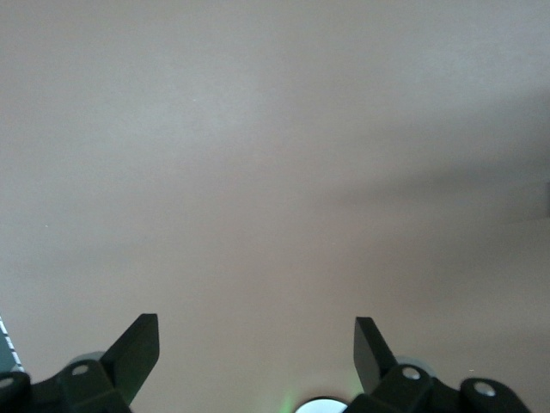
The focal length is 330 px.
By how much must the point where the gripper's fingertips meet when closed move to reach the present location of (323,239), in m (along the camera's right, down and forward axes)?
(0.092, -0.010, 0.433)

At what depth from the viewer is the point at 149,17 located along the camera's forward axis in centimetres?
52.1

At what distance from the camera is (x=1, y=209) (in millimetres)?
624

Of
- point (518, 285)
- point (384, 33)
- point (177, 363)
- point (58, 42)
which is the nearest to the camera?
point (384, 33)

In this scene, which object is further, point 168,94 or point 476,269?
point 476,269

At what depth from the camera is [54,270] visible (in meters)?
0.650

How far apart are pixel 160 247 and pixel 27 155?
0.286 m

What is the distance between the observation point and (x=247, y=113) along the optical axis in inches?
21.62

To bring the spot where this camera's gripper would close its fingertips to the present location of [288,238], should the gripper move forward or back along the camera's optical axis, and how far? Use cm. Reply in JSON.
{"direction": "forward", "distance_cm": 43.7}

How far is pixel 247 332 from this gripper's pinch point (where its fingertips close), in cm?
52.7

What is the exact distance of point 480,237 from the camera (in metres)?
0.576

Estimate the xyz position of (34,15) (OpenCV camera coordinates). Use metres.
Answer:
(-0.390, -0.313, 0.532)

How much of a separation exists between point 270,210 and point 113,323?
0.404 meters

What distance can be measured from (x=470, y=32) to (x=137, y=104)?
0.538m

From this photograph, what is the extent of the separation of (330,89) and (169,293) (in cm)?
47.6

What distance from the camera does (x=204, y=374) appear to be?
2.264 ft

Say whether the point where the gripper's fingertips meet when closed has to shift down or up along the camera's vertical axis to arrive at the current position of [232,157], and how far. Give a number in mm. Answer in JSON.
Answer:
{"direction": "up", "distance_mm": 153}

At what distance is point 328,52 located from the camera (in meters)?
0.517

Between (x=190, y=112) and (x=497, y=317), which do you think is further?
(x=497, y=317)

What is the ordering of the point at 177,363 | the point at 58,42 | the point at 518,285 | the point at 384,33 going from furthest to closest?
the point at 177,363
the point at 518,285
the point at 58,42
the point at 384,33

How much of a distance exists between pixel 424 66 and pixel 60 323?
83.5 cm

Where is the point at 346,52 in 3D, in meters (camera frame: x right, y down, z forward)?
(0.107, -0.245, 0.516)

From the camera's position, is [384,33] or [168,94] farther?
[168,94]

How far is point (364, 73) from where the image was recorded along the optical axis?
0.522m

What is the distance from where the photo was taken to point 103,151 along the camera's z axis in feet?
1.911

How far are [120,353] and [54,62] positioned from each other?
0.611 m

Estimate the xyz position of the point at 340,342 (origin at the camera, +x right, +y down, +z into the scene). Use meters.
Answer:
(0.123, 0.259, 0.649)
